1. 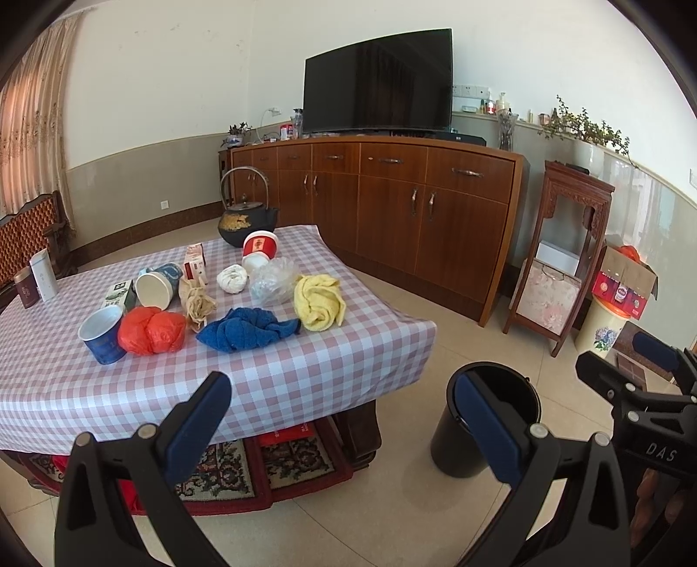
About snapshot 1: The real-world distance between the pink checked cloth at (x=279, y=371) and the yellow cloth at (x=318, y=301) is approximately 99 mm.
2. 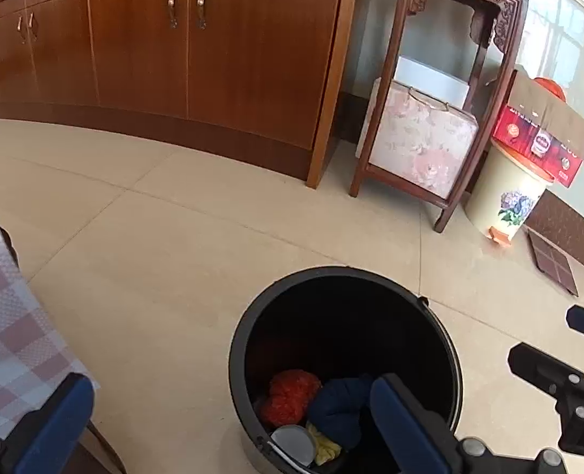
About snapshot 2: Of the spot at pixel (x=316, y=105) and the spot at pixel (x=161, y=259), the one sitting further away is the spot at pixel (x=316, y=105).
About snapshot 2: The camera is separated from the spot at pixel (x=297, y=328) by 410 mm.
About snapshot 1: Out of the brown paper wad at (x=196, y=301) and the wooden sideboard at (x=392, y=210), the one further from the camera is the wooden sideboard.
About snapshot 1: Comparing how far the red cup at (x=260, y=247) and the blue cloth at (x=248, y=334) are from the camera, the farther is the red cup.
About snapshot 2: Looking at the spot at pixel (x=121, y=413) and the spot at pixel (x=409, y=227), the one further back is the spot at pixel (x=409, y=227).
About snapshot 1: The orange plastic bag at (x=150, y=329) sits 266 mm from the camera.
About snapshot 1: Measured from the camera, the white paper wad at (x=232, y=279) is 418 mm away.
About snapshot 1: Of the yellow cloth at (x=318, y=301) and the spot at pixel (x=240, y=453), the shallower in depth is the yellow cloth at (x=318, y=301).
